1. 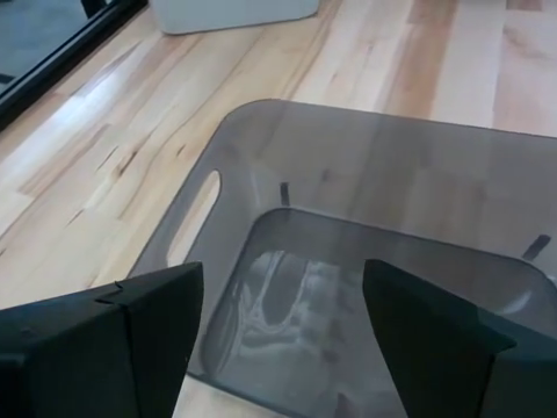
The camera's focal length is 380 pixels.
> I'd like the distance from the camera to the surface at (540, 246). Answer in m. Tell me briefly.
0.229 m or so.
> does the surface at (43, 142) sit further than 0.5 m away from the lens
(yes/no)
no
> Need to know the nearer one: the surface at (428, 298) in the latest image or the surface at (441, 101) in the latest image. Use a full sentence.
The surface at (428, 298) in the latest image is the nearer one.
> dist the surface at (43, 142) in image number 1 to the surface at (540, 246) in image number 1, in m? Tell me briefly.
About 0.380 m, straight-line.
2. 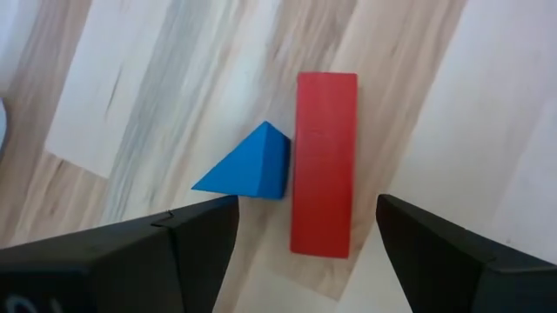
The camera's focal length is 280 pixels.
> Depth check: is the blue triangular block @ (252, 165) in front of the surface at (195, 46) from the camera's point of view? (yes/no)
yes
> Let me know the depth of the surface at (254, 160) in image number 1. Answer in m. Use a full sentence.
The camera is 0.286 m from the surface at (254, 160) in image number 1.
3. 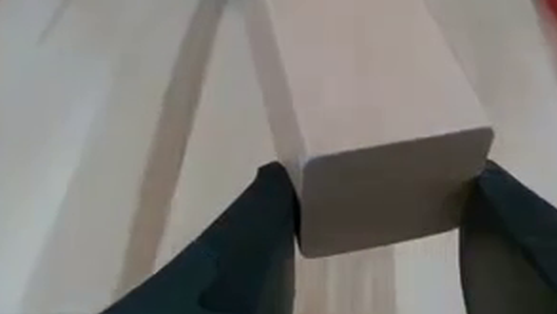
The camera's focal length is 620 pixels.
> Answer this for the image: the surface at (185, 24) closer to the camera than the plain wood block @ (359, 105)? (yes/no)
no
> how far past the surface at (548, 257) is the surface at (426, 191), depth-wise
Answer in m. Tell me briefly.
It's 0.023 m farther away.
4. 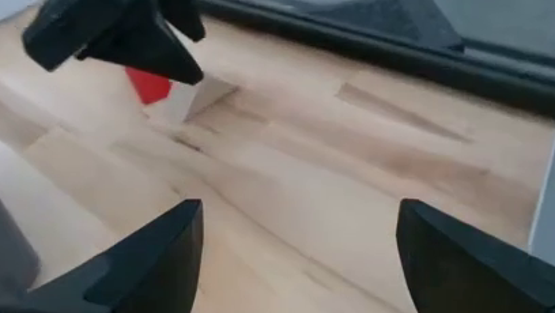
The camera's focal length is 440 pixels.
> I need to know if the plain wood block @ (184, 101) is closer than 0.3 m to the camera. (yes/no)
no
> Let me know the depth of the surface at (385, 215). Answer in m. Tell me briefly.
I'd say 0.261 m.
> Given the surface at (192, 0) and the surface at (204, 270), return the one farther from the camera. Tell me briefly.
Probably the surface at (192, 0).
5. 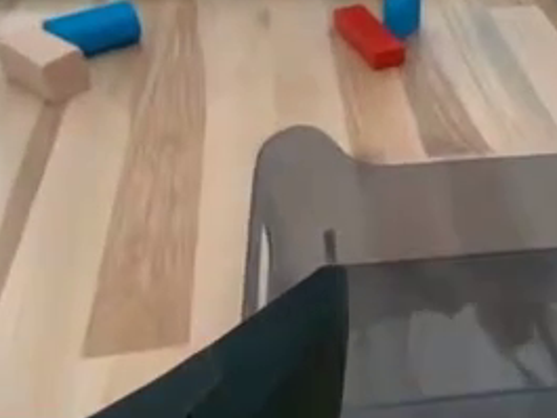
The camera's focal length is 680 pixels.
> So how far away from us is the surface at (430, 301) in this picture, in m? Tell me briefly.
It's 0.317 m away.
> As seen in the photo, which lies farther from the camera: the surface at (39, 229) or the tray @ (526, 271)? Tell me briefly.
The surface at (39, 229), I'd say.
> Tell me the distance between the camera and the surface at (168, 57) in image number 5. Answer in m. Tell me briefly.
Depth: 0.509 m.
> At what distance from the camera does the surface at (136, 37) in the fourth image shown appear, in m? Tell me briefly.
It's about 0.255 m away.
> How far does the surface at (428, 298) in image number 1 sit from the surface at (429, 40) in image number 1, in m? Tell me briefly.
I'd say 0.359 m.
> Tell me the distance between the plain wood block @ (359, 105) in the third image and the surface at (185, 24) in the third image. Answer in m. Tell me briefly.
Just about 0.246 m.
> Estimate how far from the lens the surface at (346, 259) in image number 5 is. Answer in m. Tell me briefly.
I'd estimate 0.342 m.
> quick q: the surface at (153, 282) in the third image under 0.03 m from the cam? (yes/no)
no
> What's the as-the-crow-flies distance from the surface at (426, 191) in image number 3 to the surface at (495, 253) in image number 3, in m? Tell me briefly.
Around 0.022 m.
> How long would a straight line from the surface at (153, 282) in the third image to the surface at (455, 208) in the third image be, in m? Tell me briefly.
About 0.043 m.
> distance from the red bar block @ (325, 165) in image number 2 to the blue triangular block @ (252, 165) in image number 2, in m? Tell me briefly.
It comes to 0.029 m.
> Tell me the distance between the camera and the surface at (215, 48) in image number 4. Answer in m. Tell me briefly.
0.412 m, roughly.
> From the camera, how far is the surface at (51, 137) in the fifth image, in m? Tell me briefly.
That's 0.448 m.
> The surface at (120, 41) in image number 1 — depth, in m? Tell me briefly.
Approximately 0.415 m.
